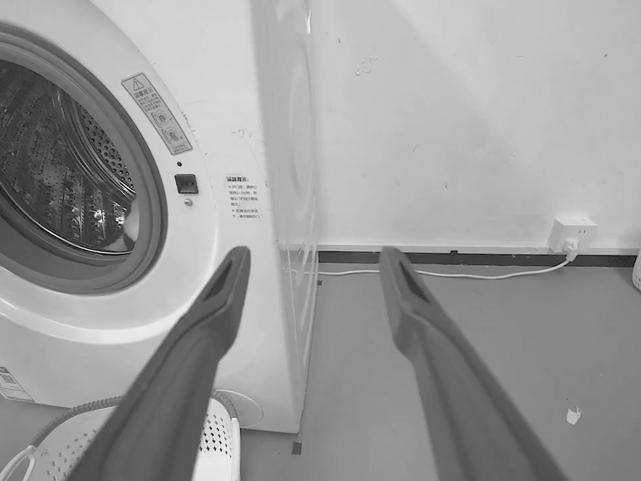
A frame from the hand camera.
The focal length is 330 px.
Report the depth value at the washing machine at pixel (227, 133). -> roughly 29.8cm
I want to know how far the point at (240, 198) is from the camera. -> roughly 33.0cm
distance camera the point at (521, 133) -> roughly 79.0cm
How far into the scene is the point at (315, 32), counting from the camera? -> roughly 71.3cm
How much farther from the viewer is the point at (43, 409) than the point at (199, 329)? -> roughly 54.7cm
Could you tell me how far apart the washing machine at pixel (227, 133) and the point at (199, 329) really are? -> roughly 26.1cm
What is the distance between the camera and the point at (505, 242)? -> roughly 93.8cm
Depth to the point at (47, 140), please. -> roughly 54.4cm
